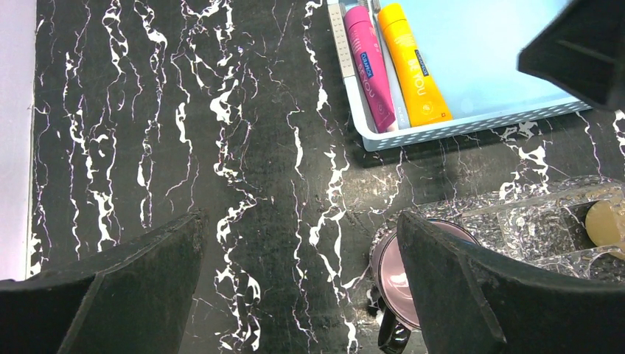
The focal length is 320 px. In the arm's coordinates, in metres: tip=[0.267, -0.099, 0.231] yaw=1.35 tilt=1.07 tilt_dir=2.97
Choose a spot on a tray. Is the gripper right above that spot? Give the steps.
Tray: at (474, 35)
Where the gripper would land: (321, 232)
Error right in the image ≈ 0.183 m
Error up in the image ≈ 0.231 m
Image right, in the arm's axes = (cos(yaw), sin(yaw)) = (cos(1.35), sin(1.35)) = (0.219, 0.976)
Image up, in the arm's axes = (-sin(yaw), cos(yaw)) = (-0.976, 0.219)
Move = error right · image right + error up · image up = 0.183 · (0.219, 0.976) + 0.231 · (-0.976, 0.219) = (-0.185, 0.229) m
Target = tip + move = (0.267, -0.099) + (-0.185, 0.229) = (0.082, 0.130) m
Distance to move = √((-0.185)² + 0.229²) = 0.294 m
Lined up (within 0.02 m)? 0.294 ≥ 0.02, so no
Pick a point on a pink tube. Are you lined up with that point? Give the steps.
Pink tube: at (361, 32)
Where the gripper would land: (321, 232)
Error right in the image ≈ 0.048 m
Error up in the image ≈ 0.222 m
Image right, in the arm's axes = (cos(yaw), sin(yaw)) = (cos(1.35), sin(1.35)) = (0.219, 0.976)
Image up, in the arm's axes = (-sin(yaw), cos(yaw)) = (-0.976, 0.219)
Move = error right · image right + error up · image up = 0.048 · (0.219, 0.976) + 0.222 · (-0.976, 0.219) = (-0.206, 0.095) m
Target = tip + move = (0.267, -0.099) + (-0.206, 0.095) = (0.061, -0.004) m
Distance to move = √((-0.206)² + 0.095²) = 0.227 m
Lined up (within 0.02 m)? 0.227 ≥ 0.02, so no
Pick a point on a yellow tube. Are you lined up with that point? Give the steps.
Yellow tube: at (426, 106)
Where the gripper would land: (321, 232)
Error right in the image ≈ 0.119 m
Error up in the image ≈ 0.140 m
Image right, in the arm's axes = (cos(yaw), sin(yaw)) = (cos(1.35), sin(1.35)) = (0.219, 0.976)
Image up, in the arm's axes = (-sin(yaw), cos(yaw)) = (-0.976, 0.219)
Move = error right · image right + error up · image up = 0.119 · (0.219, 0.976) + 0.140 · (-0.976, 0.219) = (-0.111, 0.147) m
Target = tip + move = (0.267, -0.099) + (-0.111, 0.147) = (0.156, 0.048) m
Distance to move = √((-0.111)² + 0.147²) = 0.184 m
Lined up (within 0.02 m)? 0.184 ≥ 0.02, so no
